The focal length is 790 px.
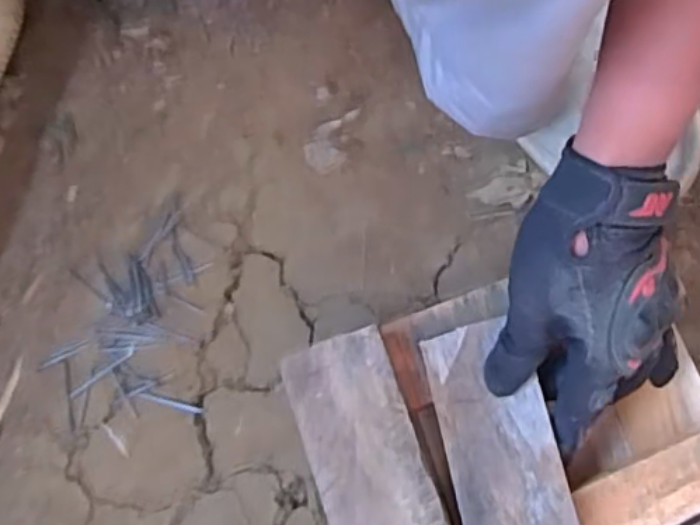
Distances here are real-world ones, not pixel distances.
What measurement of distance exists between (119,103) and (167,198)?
85mm

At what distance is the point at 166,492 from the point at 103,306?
0.133 meters

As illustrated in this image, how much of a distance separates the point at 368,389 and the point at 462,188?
0.179 meters

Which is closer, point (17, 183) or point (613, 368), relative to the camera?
point (613, 368)

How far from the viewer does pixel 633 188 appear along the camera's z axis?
1.182ft

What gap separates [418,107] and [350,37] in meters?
0.084

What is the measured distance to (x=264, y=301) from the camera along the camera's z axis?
58.2 cm

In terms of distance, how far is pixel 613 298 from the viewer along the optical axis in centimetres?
37.3

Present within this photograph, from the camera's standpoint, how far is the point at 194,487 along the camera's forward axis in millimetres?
562

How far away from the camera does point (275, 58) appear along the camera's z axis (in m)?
0.625

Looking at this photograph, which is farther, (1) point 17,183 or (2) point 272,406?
(1) point 17,183

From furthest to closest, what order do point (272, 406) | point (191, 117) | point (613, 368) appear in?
point (191, 117), point (272, 406), point (613, 368)

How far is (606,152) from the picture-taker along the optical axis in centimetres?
36.4

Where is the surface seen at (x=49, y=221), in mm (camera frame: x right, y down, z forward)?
(-205, -32, 627)

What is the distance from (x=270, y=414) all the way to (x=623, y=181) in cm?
30.5

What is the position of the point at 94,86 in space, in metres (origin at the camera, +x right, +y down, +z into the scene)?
(-0.183, -0.134, 0.642)

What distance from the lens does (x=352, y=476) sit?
0.450m

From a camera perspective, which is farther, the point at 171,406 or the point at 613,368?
the point at 171,406

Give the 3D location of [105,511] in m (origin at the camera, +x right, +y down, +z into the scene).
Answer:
(-0.149, 0.158, 0.569)

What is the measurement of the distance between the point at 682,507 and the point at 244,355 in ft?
0.999

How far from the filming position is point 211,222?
60.4 centimetres

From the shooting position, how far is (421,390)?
19.05 inches

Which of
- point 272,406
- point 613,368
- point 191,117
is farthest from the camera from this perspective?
point 191,117
